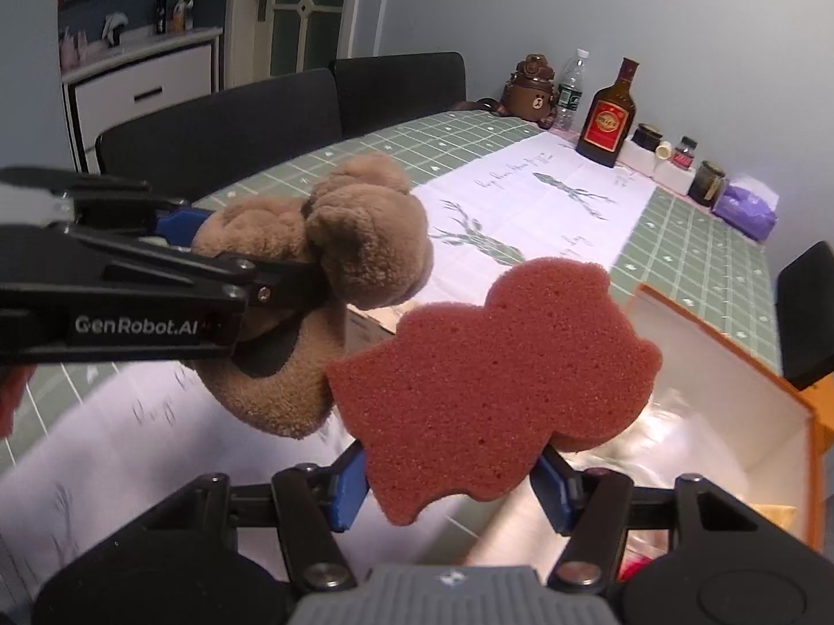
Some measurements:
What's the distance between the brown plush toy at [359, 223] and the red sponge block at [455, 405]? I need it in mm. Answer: about 70 mm
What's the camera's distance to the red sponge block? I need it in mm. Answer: about 132 mm
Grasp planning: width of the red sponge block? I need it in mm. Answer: about 58 mm
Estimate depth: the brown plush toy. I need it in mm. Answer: about 143 mm
